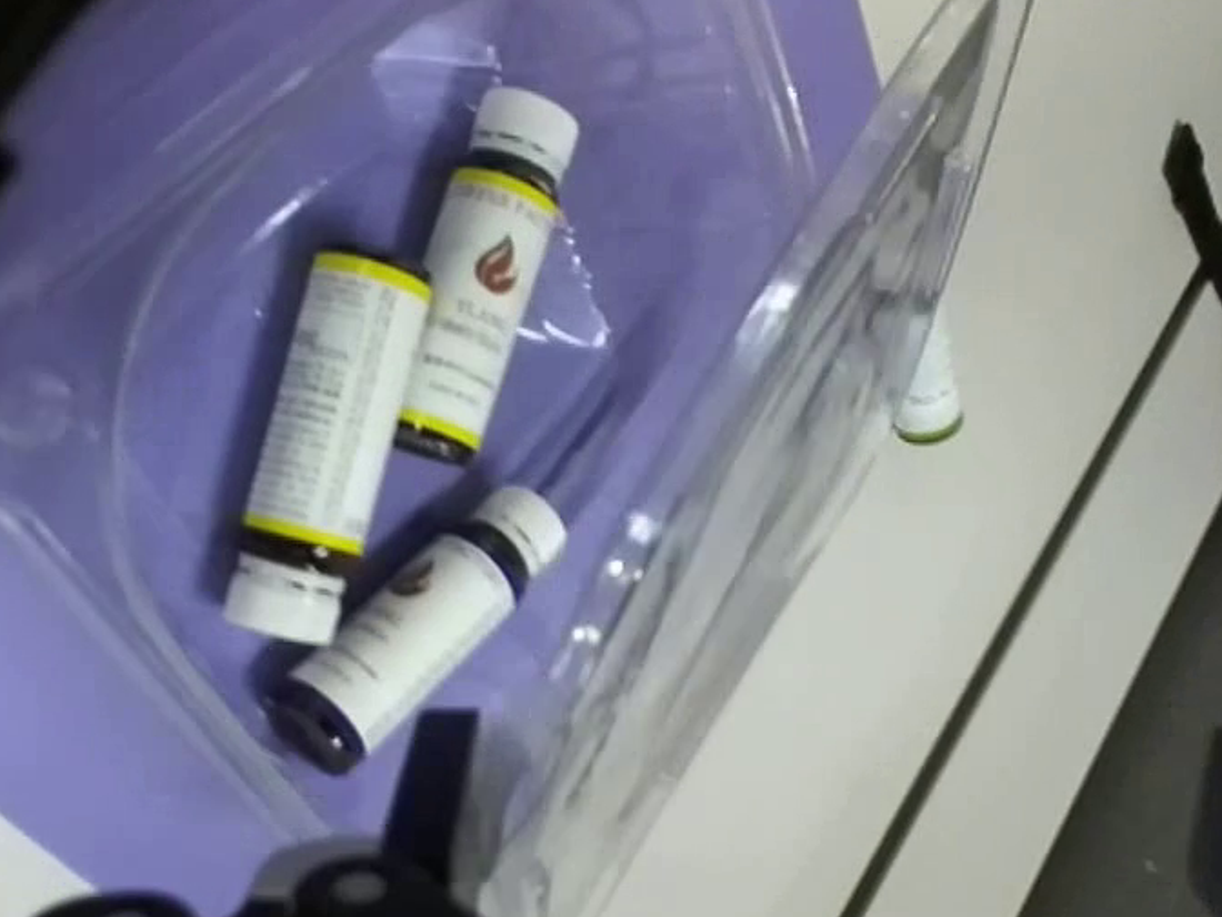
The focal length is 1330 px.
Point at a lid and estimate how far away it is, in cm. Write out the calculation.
Pixel: (528, 130)
Opposite edges: (478, 112), (574, 147)
Span in the image = sqrt((574 - 478)^2 + (147 - 112)^2) = 102 px
True span: about 2.2 cm
Depth = focal length * true span / span in the image = 1330 * 2.2 / 102 = 28.7 cm
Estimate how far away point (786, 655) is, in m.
0.457
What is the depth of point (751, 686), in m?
0.445
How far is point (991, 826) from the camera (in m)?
0.633
